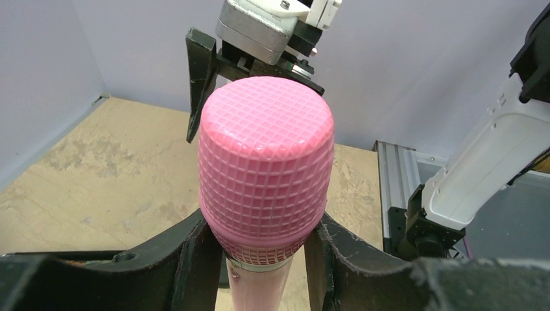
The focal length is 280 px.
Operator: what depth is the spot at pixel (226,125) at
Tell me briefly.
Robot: It's about 77 mm away.
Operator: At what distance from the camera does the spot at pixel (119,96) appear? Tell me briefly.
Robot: 749 mm or so.
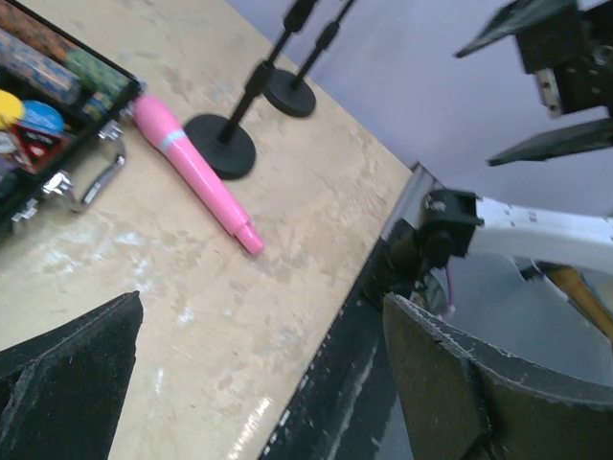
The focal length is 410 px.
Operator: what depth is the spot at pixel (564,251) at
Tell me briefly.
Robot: It's about 513 mm away.
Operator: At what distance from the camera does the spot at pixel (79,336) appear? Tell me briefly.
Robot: 98 mm or so.
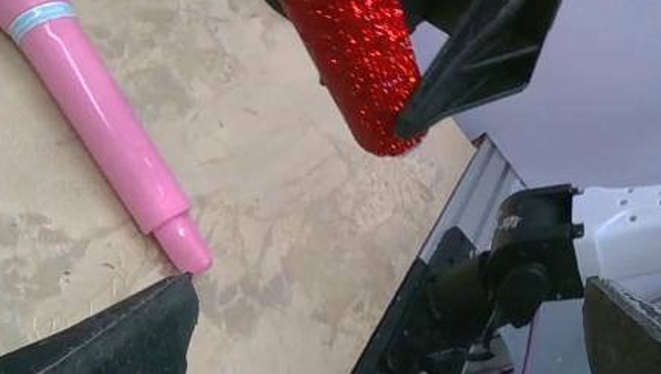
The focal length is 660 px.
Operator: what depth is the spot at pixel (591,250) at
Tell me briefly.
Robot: It's about 440 mm away.
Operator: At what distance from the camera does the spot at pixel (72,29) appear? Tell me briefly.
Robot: 403 mm or so.
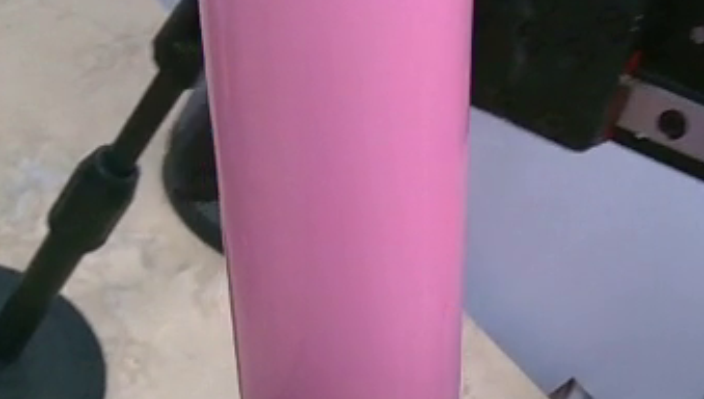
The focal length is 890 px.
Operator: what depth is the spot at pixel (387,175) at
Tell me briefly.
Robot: It's about 105 mm away.
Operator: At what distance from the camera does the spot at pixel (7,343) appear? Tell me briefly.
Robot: 403 mm or so.
